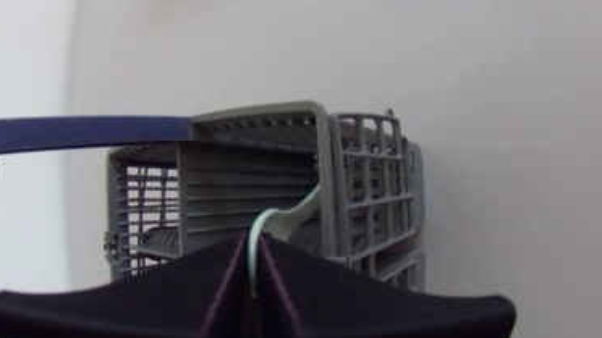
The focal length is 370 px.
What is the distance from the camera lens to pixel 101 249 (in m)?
0.445

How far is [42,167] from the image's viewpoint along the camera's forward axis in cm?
51.1

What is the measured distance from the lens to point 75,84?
52.4 centimetres

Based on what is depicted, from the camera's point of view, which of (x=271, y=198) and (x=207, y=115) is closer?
(x=207, y=115)

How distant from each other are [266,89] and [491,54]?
6.63 inches

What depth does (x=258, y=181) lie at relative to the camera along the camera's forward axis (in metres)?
0.190

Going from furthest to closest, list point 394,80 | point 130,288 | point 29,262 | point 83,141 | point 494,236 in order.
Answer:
point 29,262
point 394,80
point 494,236
point 83,141
point 130,288

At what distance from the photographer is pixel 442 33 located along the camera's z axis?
0.202m

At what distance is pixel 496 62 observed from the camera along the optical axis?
184mm

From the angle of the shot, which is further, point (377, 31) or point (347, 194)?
point (377, 31)

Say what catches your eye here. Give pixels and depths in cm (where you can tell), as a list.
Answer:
- pale utensil (292, 212)
- basket (371, 181): 13.5 cm

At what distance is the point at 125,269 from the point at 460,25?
0.816ft

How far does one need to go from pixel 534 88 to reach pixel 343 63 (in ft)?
0.417

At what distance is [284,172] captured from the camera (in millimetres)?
207

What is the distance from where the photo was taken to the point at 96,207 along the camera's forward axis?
1.485ft

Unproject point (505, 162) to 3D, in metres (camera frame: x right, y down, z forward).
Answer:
(0.115, -0.002, 0.182)

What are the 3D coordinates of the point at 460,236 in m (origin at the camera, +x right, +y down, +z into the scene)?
(0.093, 0.040, 0.197)

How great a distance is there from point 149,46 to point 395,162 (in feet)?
1.125
